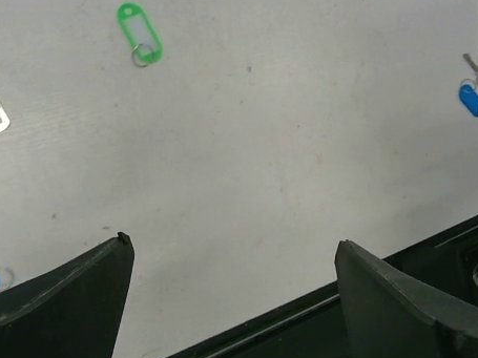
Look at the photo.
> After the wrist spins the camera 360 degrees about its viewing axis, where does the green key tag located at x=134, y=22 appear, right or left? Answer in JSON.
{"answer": "left"}
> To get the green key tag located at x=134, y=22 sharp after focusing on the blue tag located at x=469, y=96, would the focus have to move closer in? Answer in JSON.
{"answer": "yes"}
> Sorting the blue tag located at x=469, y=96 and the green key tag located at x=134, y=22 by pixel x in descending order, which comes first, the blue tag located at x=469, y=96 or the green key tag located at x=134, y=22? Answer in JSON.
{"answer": "the blue tag"}
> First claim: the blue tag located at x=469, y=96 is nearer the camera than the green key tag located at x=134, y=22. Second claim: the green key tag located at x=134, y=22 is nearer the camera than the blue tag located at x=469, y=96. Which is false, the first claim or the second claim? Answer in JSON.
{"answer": "the first claim"}
